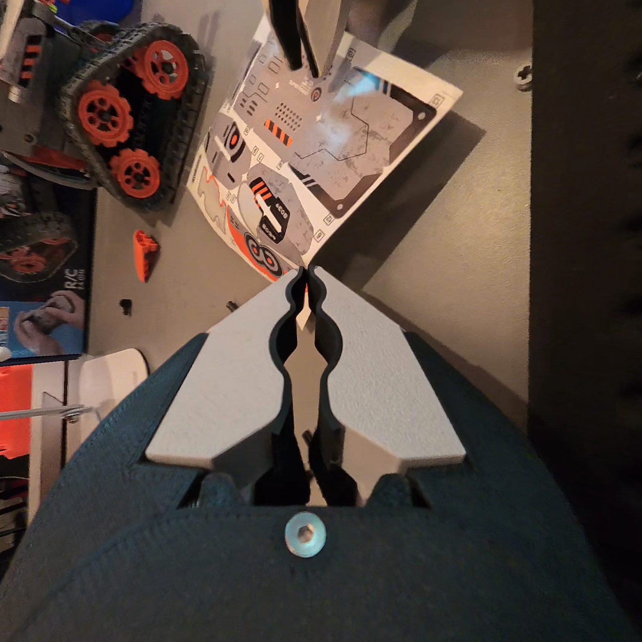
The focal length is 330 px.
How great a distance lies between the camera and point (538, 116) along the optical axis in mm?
110

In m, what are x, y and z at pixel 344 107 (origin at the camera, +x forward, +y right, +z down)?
(0.143, 0.010, -0.096)

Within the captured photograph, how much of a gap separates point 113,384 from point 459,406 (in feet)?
1.146

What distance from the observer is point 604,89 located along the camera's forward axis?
93 mm

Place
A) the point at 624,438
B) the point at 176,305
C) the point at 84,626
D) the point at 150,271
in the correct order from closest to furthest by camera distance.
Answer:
the point at 84,626, the point at 624,438, the point at 176,305, the point at 150,271

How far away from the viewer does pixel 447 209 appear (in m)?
0.136

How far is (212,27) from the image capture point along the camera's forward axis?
22.8 centimetres

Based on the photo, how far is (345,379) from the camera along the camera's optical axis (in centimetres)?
8.2

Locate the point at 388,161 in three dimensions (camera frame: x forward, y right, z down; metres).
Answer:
(0.128, 0.026, -0.063)

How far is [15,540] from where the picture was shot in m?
3.172

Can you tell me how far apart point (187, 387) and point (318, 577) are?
0.048 m

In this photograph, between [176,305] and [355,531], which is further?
[176,305]

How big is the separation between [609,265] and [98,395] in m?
0.417

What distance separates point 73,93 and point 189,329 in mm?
165

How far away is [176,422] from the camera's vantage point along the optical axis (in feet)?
0.229

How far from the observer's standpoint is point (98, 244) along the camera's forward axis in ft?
1.170

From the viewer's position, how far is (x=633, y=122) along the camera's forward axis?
3.50 inches

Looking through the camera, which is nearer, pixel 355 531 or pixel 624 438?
pixel 355 531

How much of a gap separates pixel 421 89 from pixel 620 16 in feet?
0.178

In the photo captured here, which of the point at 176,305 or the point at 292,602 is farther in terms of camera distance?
the point at 176,305

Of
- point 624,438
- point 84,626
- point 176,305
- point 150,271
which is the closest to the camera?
point 84,626

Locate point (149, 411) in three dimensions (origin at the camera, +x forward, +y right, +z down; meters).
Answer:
(0.072, -0.038, 0.020)
